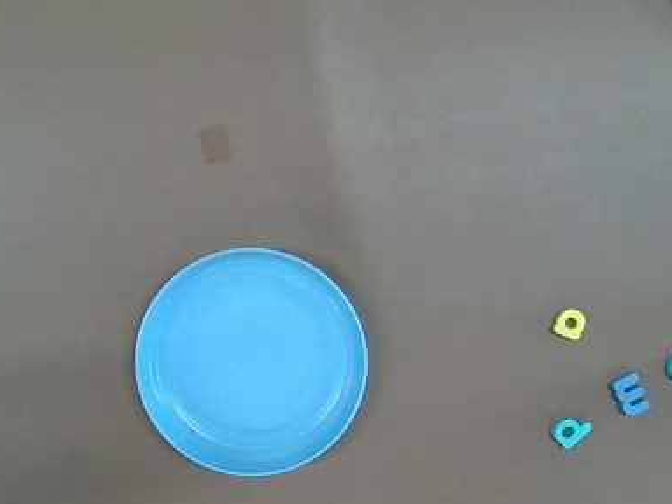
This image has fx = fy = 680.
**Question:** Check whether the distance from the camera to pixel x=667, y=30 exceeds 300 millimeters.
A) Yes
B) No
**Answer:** A)

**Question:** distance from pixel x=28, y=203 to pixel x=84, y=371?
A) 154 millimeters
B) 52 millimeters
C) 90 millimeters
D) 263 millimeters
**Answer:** A)

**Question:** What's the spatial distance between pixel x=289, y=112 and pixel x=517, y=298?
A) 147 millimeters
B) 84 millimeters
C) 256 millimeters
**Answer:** C)

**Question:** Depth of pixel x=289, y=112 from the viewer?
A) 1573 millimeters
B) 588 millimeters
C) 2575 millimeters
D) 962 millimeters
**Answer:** B)

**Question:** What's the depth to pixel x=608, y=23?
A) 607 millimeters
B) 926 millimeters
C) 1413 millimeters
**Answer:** A)

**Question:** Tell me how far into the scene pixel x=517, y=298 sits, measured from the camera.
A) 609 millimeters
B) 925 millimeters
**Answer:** A)

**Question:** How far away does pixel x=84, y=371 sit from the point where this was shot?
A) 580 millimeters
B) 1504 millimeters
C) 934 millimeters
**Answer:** A)

